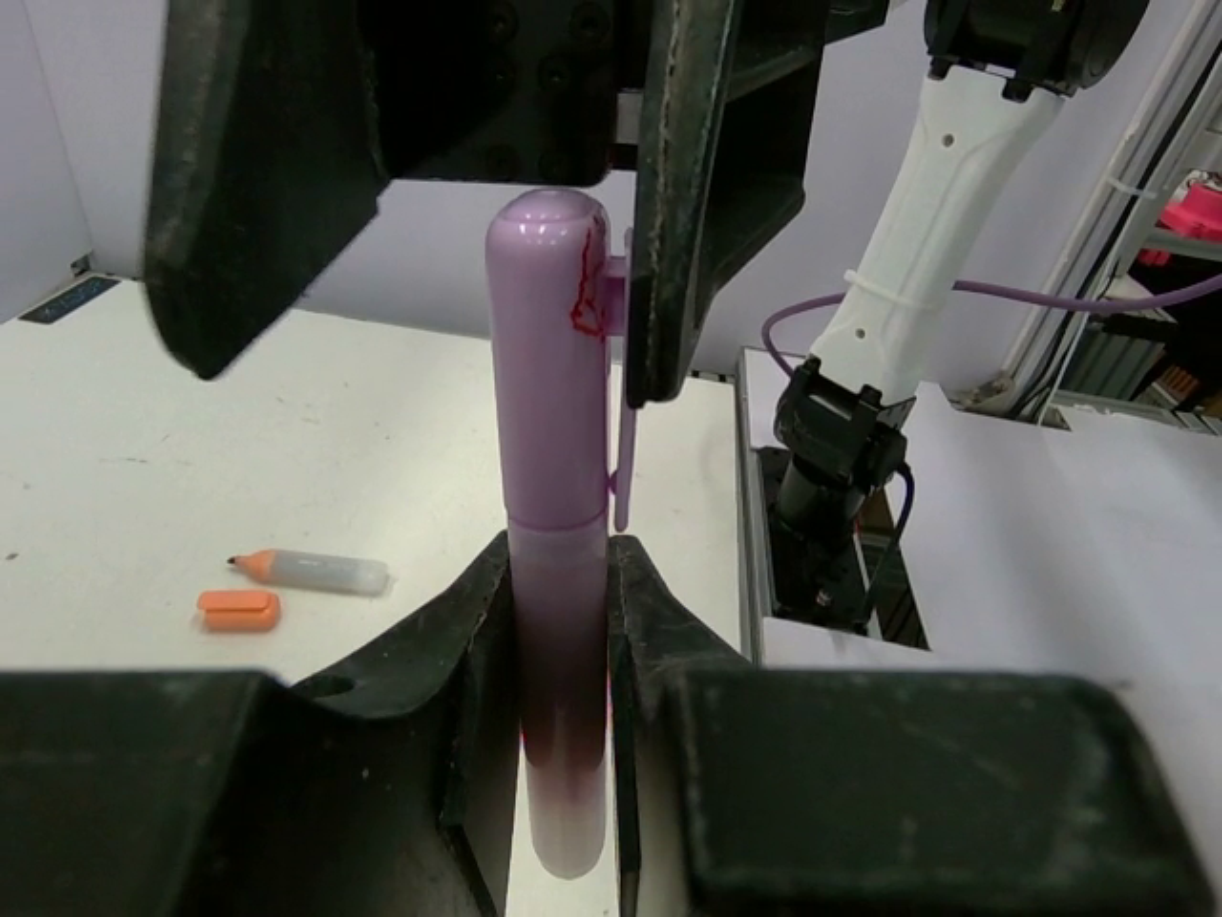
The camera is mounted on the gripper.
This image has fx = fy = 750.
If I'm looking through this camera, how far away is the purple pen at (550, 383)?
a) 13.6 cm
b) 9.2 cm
b
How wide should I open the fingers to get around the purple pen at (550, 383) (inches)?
0.6 in
